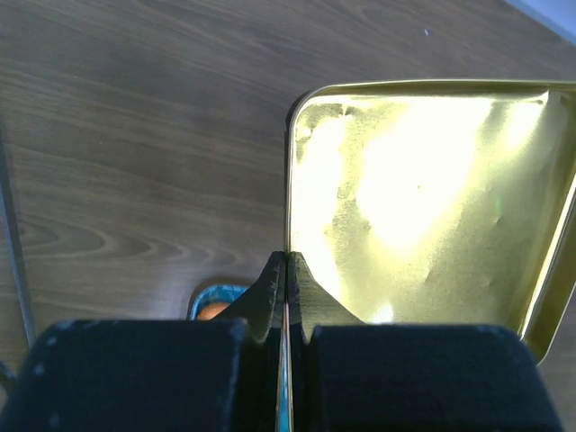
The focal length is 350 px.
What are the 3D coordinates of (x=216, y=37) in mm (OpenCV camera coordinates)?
(-69, -168, 323)

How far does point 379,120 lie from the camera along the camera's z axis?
15.2 centimetres

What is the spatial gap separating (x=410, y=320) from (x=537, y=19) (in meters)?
0.546

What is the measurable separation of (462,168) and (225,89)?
233 mm

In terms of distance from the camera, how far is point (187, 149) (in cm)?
31.5

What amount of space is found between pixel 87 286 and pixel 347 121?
0.837 feet

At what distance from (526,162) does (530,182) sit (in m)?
0.013

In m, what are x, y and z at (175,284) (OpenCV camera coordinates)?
(-0.103, 0.059, 0.313)

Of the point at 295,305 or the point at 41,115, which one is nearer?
the point at 295,305

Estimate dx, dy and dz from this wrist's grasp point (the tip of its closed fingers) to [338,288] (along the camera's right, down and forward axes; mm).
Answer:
(26, 18, 30)

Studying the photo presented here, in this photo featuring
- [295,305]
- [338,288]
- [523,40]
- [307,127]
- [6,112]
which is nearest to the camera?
[295,305]

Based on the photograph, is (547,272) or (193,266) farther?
(193,266)

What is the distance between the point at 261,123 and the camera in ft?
1.119

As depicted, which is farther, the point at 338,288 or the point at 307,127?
the point at 338,288

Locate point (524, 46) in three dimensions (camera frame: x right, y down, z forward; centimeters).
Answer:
(33.0, -24.5, 49.3)

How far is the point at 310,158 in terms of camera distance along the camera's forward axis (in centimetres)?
15.0

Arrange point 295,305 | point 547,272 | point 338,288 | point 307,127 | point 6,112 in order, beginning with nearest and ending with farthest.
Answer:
point 295,305
point 307,127
point 338,288
point 547,272
point 6,112

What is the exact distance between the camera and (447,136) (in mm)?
164

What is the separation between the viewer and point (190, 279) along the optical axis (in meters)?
0.318

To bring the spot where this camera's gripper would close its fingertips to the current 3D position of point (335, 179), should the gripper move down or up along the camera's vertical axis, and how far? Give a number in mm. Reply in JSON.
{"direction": "up", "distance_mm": 35}

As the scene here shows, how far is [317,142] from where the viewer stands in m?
0.148

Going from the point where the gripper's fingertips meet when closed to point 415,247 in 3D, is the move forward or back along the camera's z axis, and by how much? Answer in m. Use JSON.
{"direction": "forward", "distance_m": 0.033}

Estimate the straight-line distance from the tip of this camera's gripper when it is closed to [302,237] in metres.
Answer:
0.017

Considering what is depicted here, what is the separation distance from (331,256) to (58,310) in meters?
0.239

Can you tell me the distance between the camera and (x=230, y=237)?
331 mm

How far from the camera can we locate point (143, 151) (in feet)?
0.987

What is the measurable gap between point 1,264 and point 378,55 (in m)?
0.408
